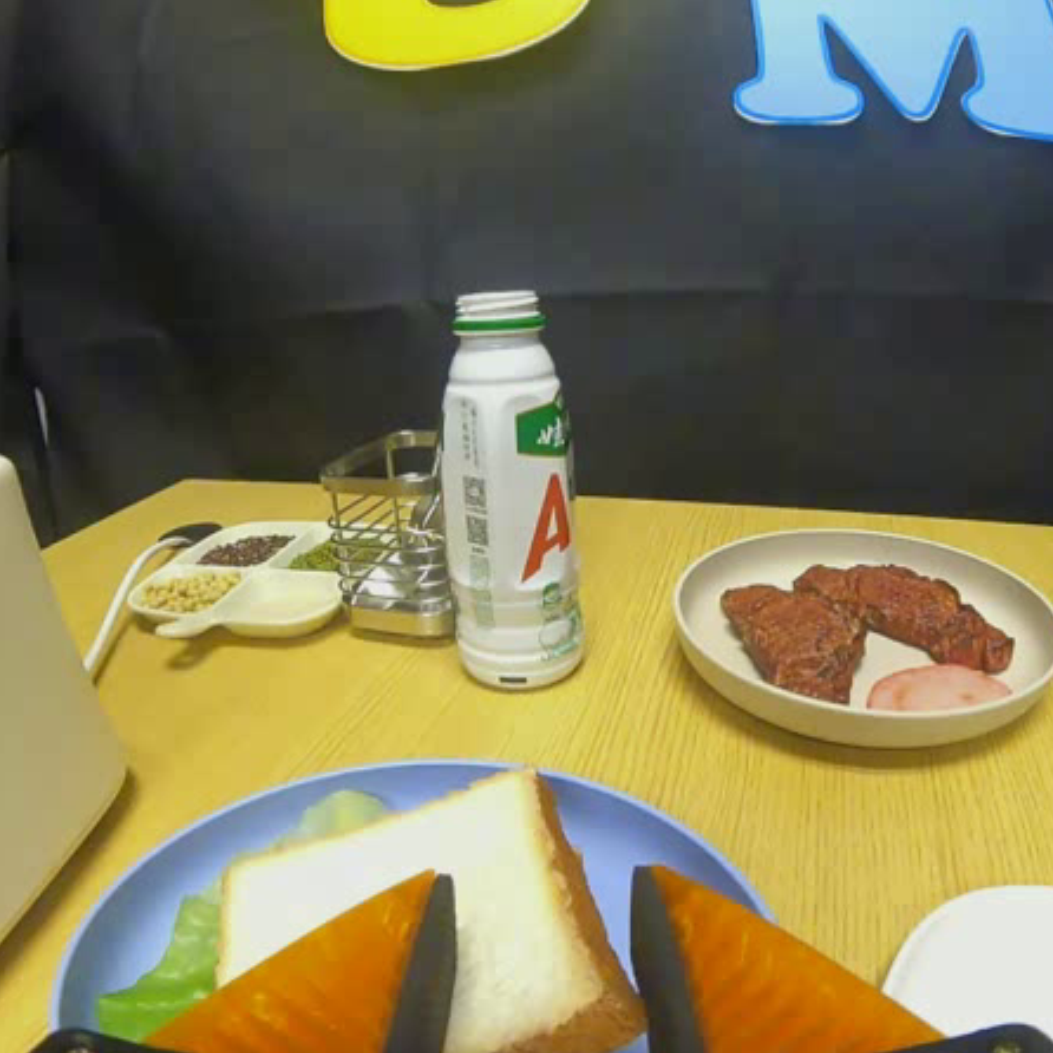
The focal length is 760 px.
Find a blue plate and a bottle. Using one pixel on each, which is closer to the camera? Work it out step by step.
Blue plate: at (657, 829), depth ~ 23.9 cm
Bottle: at (511, 499), depth ~ 34.0 cm
Depths: 23.9 < 34.0
Closer: blue plate
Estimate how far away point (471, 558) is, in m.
0.359
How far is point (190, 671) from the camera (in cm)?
39.7
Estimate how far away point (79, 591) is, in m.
0.495
